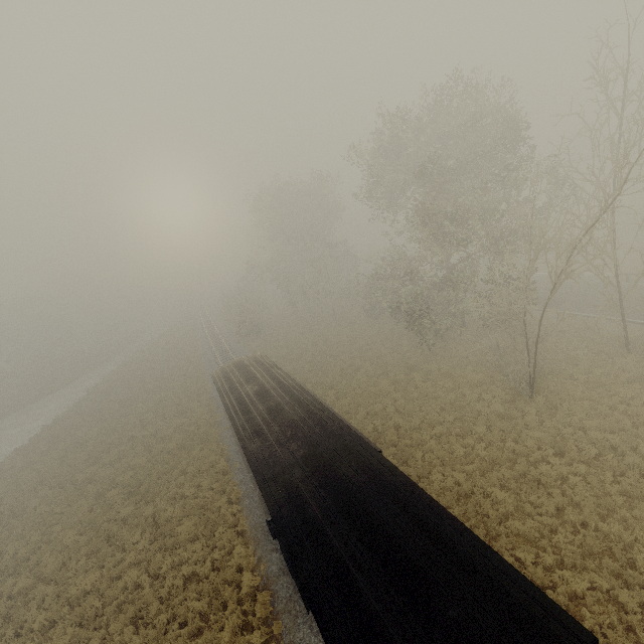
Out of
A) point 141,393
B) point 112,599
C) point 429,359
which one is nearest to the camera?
point 112,599

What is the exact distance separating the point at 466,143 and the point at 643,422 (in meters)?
17.7

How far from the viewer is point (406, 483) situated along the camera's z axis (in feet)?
26.8

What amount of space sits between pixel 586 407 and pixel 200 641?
19.1 metres

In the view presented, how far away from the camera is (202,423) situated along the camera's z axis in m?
25.4

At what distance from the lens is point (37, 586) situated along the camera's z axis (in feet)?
48.5

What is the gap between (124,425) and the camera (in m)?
28.9

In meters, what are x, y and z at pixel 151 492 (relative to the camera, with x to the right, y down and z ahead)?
(-9.83, 9.83, 18.56)

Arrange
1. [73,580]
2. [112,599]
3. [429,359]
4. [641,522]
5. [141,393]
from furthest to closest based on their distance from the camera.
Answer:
[141,393] > [429,359] > [73,580] > [112,599] > [641,522]

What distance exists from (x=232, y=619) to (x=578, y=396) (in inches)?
731

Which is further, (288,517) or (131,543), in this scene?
(131,543)

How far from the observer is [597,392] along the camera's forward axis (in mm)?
16734

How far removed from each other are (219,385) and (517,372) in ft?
54.4

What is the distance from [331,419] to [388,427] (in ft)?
28.1

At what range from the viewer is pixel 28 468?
2603 cm

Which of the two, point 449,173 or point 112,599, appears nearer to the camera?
point 112,599

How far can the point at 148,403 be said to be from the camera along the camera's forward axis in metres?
32.5

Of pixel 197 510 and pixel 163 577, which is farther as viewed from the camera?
pixel 197 510

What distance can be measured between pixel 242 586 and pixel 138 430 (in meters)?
19.3

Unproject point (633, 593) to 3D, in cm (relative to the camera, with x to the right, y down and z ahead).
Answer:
(869, 757, 898)

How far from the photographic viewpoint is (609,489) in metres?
11.9
